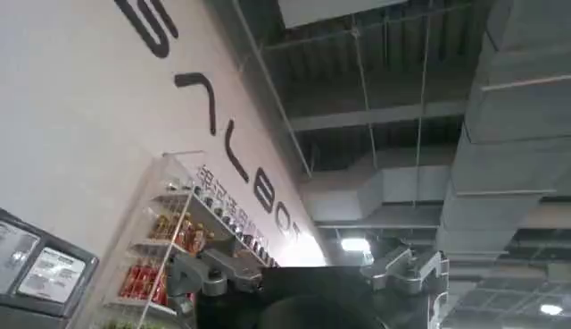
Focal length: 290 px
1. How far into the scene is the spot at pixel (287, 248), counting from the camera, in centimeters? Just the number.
365.0
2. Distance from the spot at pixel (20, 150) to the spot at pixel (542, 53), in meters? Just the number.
2.742
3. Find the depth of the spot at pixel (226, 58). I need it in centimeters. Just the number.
259.3
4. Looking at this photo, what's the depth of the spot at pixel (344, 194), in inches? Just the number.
145.3
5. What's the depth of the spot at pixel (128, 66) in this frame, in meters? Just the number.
1.691
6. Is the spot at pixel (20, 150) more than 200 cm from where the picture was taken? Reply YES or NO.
NO
